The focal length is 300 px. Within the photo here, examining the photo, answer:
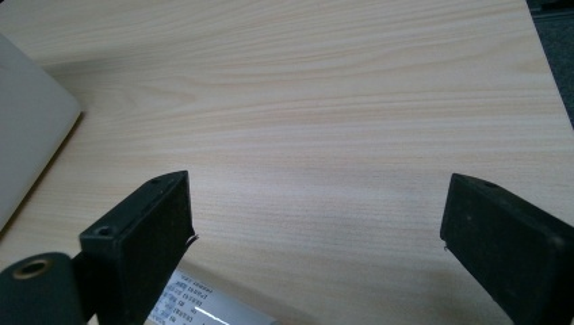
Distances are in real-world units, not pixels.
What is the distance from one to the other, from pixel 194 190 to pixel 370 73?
129 millimetres

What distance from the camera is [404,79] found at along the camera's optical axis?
0.566ft

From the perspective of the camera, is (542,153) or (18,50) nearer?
(542,153)

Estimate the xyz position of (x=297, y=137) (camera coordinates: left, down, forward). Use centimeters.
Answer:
(-0.6, -1.4, 17.2)

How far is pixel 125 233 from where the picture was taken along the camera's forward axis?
6.0cm

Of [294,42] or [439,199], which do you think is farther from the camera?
[294,42]

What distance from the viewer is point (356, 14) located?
22.0cm

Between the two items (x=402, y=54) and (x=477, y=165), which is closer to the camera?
(x=477, y=165)

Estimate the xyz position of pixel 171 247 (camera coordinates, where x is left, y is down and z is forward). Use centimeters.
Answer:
(3.1, 2.3, 8.0)

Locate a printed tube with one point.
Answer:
[196,305]

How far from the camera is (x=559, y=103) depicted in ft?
0.45

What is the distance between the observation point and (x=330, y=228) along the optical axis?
0.449 feet

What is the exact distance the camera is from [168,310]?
12.5cm

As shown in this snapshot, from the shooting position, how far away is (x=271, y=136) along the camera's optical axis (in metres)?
0.18

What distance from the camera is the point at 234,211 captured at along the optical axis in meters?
0.16

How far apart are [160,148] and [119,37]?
8.07 inches

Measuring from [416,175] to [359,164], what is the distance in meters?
0.03

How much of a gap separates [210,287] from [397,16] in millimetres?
207
